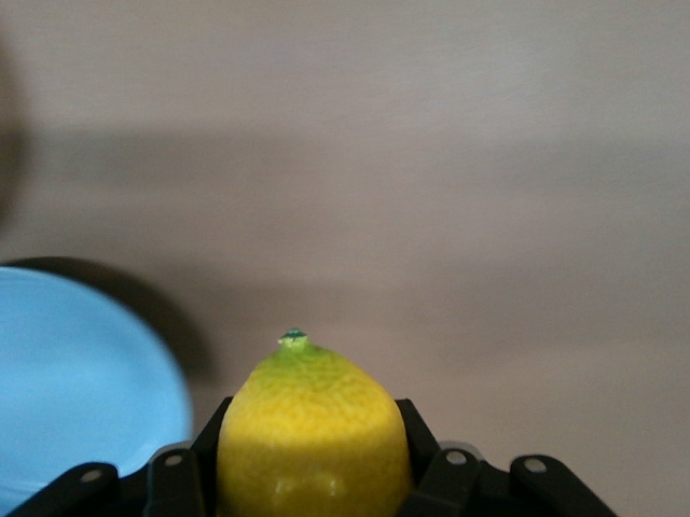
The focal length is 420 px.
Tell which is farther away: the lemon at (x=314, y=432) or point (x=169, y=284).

point (x=169, y=284)

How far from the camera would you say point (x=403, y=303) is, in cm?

28.5 centimetres

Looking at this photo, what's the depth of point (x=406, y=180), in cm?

25.8 centimetres

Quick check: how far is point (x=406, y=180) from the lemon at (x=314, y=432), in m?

0.187 metres

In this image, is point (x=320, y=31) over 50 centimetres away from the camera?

no

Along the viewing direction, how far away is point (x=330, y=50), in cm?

23.1 centimetres

